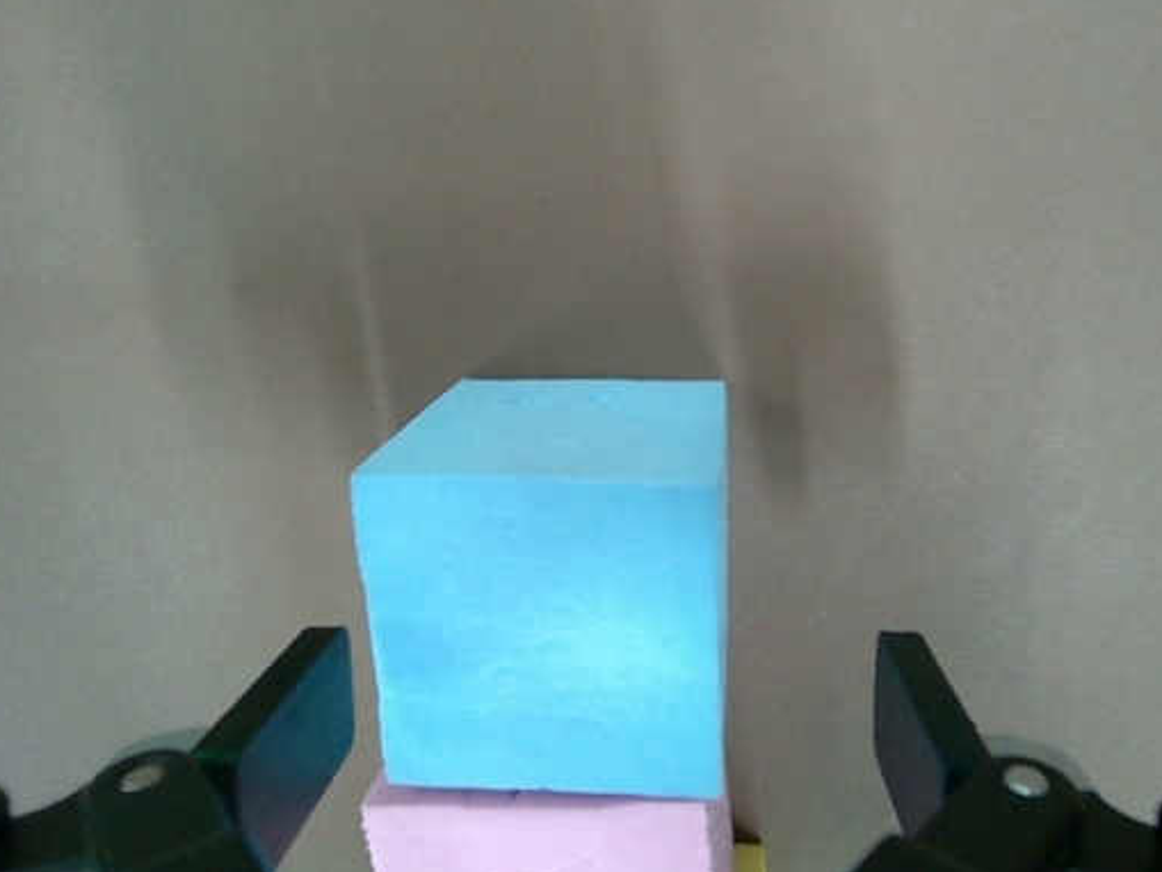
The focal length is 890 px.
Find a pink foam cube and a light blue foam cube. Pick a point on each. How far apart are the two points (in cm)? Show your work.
Pink foam cube: at (549, 848), depth ≈ 15.6 cm
Light blue foam cube: at (549, 612), depth ≈ 14.5 cm
Difference in the image plane ≈ 4.5 cm
Depth difference = 15.6 - 14.5 = 1.1 cm
Total distance = √(difference in the image plane² + depth difference²) = √(4.5² + 1.1²) = 4.6 cm
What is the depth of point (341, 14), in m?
0.188
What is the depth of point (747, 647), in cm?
20.8
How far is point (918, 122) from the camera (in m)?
0.177
